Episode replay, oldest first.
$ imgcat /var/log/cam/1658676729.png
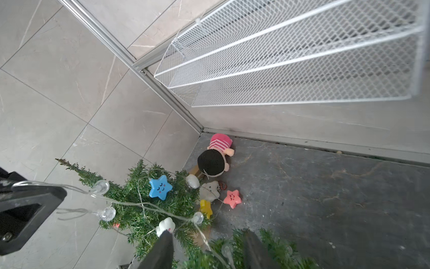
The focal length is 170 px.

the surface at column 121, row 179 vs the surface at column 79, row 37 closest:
the surface at column 79, row 37
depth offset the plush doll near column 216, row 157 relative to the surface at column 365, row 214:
10 in
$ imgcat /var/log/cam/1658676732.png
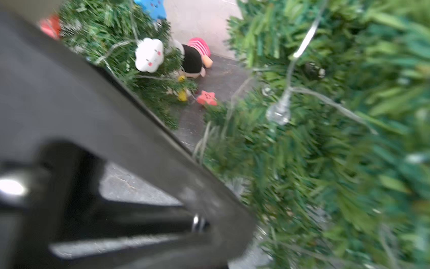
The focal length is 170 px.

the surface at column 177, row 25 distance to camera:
29 in
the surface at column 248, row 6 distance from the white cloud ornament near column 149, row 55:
8 in
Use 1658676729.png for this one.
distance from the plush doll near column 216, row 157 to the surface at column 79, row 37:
25 in
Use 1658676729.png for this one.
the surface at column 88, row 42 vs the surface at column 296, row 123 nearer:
the surface at column 296, row 123
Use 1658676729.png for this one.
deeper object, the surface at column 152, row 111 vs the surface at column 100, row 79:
the surface at column 152, row 111
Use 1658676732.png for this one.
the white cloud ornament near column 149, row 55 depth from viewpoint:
10 in
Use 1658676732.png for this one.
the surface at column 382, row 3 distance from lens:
3 in
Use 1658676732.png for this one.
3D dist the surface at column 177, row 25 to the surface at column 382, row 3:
31 in
